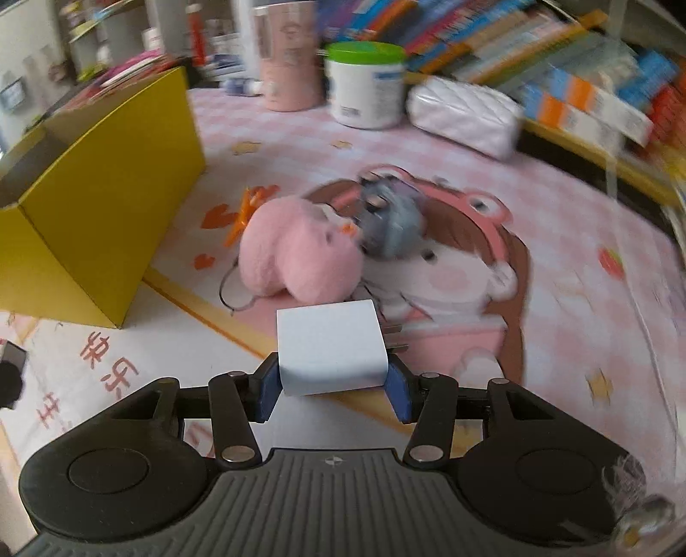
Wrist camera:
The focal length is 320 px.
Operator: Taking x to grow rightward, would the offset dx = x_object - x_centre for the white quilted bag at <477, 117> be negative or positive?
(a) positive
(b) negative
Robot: (a) positive
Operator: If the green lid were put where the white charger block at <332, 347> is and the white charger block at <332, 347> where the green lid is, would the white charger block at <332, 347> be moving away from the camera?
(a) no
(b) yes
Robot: (b) yes
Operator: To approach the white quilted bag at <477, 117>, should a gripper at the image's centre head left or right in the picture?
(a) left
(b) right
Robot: (b) right
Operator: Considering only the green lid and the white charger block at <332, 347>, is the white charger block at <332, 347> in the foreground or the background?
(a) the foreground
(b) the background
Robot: (a) the foreground
